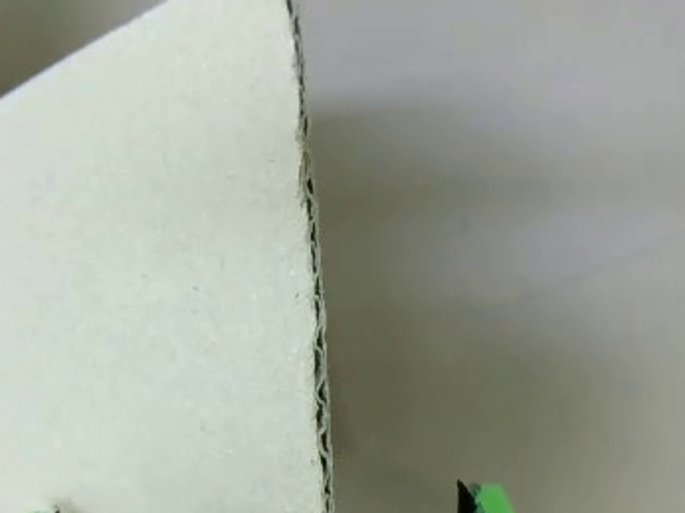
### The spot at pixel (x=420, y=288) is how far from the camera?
0.252 meters

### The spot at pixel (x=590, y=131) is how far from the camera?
0.245 meters

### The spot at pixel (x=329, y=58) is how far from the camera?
0.254 meters

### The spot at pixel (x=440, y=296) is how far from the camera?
0.251 meters

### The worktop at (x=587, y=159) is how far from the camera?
0.245 meters

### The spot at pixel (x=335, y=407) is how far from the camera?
0.255 meters

